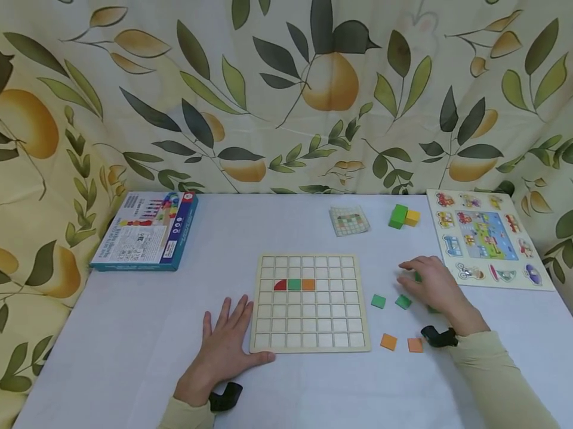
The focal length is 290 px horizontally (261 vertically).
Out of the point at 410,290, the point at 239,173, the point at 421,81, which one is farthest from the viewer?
the point at 239,173

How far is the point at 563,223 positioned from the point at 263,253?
660 millimetres

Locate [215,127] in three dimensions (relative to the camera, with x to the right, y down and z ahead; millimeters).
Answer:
(-140, -193, 583)

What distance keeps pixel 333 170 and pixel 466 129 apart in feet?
0.983

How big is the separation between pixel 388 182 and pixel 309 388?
1.749ft

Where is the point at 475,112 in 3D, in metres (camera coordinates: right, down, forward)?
(0.380, -0.227, 0.547)

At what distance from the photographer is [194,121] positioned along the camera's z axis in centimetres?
57.6

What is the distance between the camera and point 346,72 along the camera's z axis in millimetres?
464

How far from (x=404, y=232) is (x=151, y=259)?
0.572 m

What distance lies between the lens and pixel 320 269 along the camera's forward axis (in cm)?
62.2

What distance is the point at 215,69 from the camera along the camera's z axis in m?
0.470

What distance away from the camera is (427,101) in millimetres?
514

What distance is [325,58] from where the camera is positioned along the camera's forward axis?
1.511ft

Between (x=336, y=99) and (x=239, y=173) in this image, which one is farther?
(x=239, y=173)

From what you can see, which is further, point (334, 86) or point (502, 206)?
point (502, 206)

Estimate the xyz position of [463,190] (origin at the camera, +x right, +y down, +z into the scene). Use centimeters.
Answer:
(48.2, -7.3, 74.6)

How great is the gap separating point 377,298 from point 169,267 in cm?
44.0

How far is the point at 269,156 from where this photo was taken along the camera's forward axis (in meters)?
0.645

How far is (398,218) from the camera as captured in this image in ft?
2.233

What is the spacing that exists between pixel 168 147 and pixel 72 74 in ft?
0.639

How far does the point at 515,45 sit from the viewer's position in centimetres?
44.1

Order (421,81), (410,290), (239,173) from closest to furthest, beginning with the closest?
1. (421,81)
2. (410,290)
3. (239,173)

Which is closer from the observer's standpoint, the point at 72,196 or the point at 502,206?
the point at 72,196
